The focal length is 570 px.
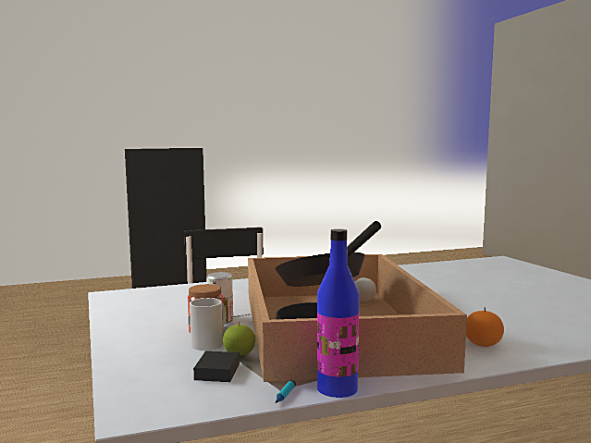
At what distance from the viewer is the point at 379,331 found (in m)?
1.108

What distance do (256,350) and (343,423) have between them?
1587 millimetres

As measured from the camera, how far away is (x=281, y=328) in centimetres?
108.2

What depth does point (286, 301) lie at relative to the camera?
1.624m

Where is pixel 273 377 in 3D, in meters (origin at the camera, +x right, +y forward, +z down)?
(-0.043, 1.094, 0.303)

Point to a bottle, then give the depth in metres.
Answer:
(338, 324), 1.009 metres

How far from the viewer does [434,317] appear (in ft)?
3.670

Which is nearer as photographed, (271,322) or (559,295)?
(271,322)

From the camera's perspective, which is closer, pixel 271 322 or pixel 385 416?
pixel 271 322

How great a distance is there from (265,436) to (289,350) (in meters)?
1.615

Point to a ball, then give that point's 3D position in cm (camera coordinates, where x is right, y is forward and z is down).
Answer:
(365, 289), at (19.5, 159.0, 19.2)

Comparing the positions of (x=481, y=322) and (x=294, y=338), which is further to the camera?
(x=481, y=322)

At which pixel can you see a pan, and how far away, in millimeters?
(319, 264), 1399 millimeters

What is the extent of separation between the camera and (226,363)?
111.7 cm

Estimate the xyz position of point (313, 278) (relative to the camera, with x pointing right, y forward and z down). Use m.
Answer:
(0.047, 1.466, 0.149)

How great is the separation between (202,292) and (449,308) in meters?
0.552

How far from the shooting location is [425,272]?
1998 millimetres

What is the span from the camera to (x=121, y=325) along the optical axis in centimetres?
142.4

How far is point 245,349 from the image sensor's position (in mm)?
1199

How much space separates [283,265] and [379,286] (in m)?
0.383

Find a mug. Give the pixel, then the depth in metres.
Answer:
(206, 324), 1.244 metres
